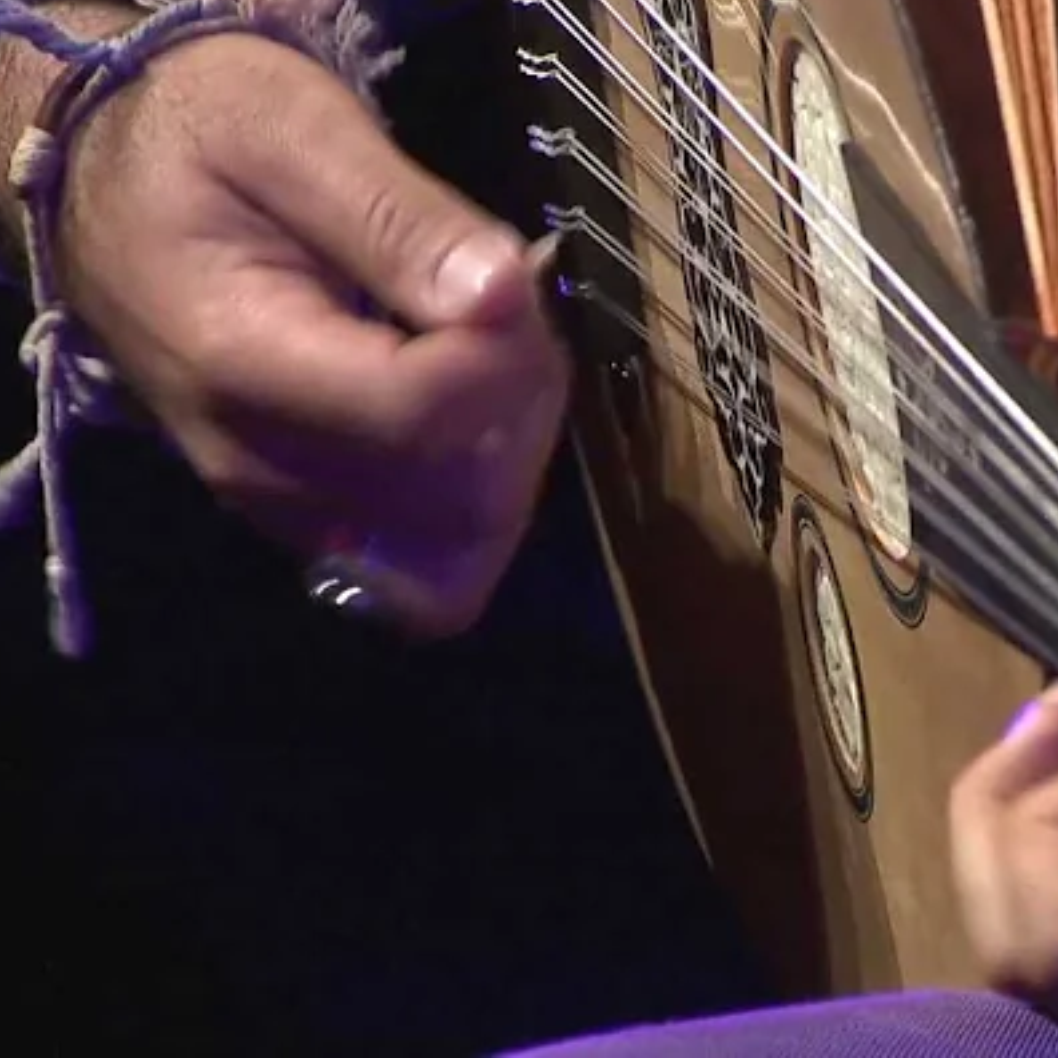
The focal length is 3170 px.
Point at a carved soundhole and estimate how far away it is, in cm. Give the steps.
Location: (850, 316)
Edges: (802, 49), (893, 557)
Size in pixels = sqrt((893 - 802)^2 + (557 - 49)^2) = 516 px
Actual size: about 12.7 cm
Distance = focal length * actual size / size in pixels = 3170 * 12.7 / 516 = 78.0 cm
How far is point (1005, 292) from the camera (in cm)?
67.2
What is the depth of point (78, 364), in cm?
91.3
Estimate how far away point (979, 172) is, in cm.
67.8
